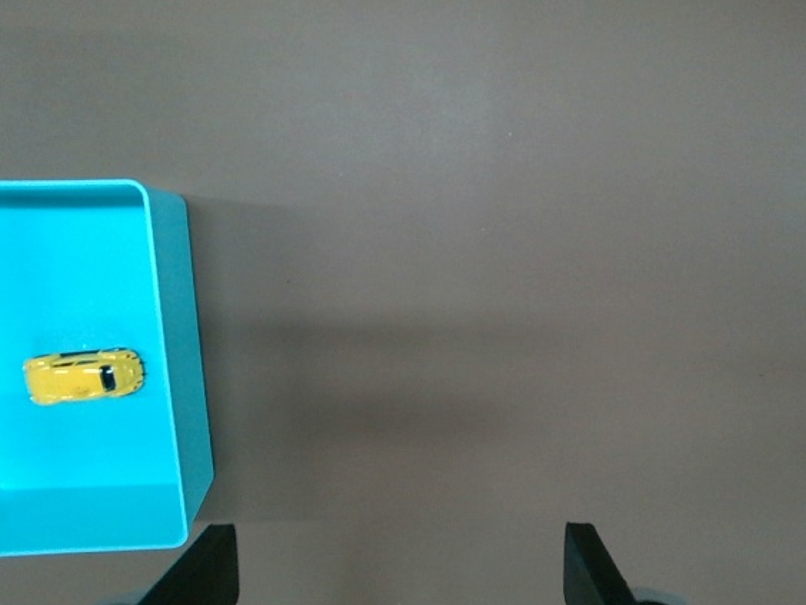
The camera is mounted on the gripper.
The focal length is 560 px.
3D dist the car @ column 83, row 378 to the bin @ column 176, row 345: 0.115 m.
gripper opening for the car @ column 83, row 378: 0.045 m.
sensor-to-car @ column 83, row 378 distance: 0.514 m.
